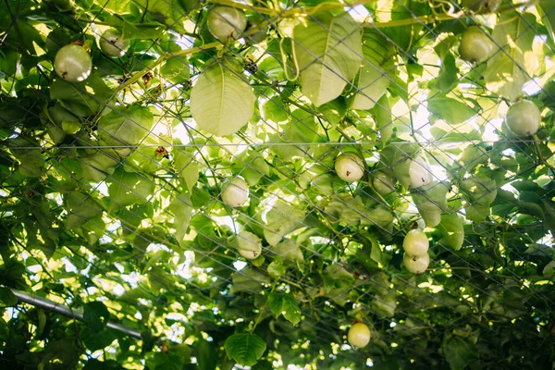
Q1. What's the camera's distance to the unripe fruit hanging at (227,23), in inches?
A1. 50.5

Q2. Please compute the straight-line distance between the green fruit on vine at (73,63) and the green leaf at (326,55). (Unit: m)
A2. 0.453

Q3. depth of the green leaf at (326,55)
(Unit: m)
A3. 1.298

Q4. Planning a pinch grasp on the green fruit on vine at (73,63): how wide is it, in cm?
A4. 6.5

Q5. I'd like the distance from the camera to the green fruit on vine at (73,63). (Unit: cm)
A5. 137.1

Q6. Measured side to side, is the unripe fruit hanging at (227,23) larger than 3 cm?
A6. Yes

